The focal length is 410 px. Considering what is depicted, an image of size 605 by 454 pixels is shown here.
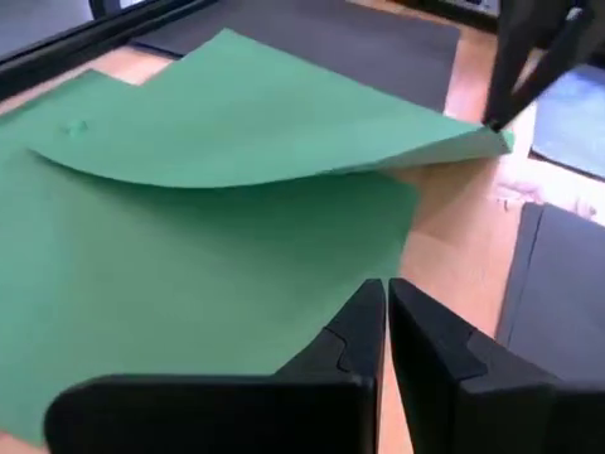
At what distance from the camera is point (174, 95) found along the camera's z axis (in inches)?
14.02

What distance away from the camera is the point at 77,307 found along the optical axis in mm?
221

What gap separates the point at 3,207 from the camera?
26.0cm

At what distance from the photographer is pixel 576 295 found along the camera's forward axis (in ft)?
0.823

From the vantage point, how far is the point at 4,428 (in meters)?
0.182

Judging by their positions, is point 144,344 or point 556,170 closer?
point 144,344

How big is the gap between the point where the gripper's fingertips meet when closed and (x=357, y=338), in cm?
3.9

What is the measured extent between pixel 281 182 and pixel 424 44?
30.3cm

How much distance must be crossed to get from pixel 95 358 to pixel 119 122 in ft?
0.625

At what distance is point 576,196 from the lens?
0.318 meters

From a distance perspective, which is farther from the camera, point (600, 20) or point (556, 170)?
point (556, 170)

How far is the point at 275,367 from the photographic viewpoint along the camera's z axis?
20.7cm

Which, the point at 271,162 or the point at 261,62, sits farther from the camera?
the point at 261,62

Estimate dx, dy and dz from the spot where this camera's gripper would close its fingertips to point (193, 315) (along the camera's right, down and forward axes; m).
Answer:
(-0.077, 0.027, 0.114)

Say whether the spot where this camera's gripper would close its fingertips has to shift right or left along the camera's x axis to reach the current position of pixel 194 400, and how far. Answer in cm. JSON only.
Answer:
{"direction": "left", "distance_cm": 2.9}

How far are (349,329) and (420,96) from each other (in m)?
0.369

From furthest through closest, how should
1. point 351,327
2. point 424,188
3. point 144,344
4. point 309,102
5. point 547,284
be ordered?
point 309,102, point 424,188, point 547,284, point 144,344, point 351,327

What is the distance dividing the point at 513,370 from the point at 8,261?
26.1cm

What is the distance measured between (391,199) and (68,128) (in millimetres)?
242

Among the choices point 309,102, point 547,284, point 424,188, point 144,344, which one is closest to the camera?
point 144,344

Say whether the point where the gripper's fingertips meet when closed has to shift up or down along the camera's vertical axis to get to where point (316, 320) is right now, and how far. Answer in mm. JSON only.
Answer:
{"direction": "down", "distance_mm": 32}

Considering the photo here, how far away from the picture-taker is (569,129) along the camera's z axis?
0.380 metres

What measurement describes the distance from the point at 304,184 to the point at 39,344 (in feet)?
0.589

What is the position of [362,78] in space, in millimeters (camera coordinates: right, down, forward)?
(61, -148, 406)

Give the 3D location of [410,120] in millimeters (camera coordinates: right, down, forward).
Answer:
(96, -95, 357)

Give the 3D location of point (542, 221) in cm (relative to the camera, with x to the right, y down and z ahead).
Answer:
(18.3, -0.4, 29.4)

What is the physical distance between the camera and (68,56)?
0.364m
